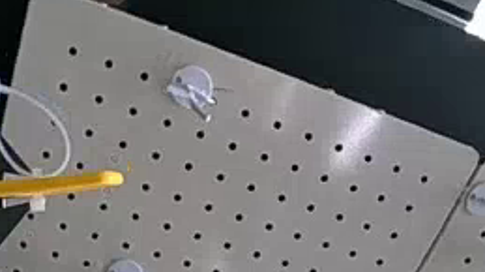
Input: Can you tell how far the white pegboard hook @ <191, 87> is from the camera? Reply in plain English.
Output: It's about 322 mm away.
